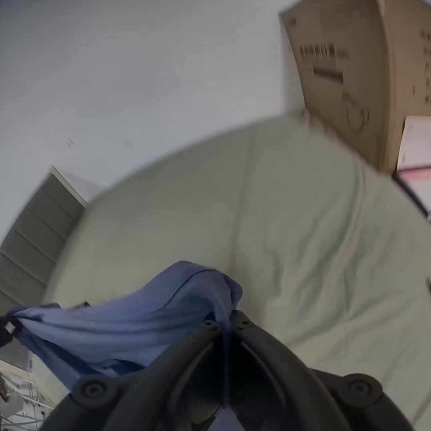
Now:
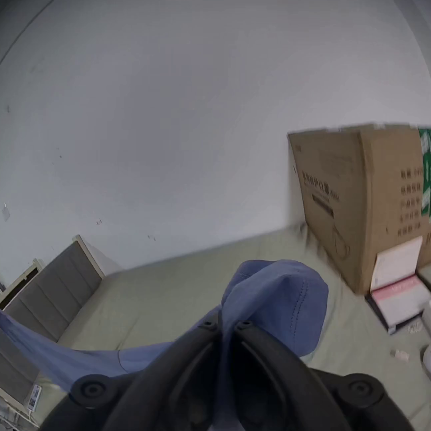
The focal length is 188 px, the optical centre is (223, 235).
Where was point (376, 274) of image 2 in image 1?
[404, 147]
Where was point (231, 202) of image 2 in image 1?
[216, 86]
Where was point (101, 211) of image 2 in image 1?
[71, 131]
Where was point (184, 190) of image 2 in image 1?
[159, 80]
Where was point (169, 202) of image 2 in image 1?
[143, 98]
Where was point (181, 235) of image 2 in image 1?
[161, 133]
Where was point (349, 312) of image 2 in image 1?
[375, 193]
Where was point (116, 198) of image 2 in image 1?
[84, 111]
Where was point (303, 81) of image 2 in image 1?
out of view
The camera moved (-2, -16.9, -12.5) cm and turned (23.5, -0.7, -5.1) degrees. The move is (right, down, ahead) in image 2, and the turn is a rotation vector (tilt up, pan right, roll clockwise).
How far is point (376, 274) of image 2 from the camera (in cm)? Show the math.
Same point in image 1: (404, 147)
Lens distortion: too large to triangulate
Estimated depth ~ 45.5 cm
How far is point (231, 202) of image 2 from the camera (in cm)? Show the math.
Same point in image 1: (216, 86)
Lens distortion: too large to triangulate
Estimated depth ~ 101.8 cm
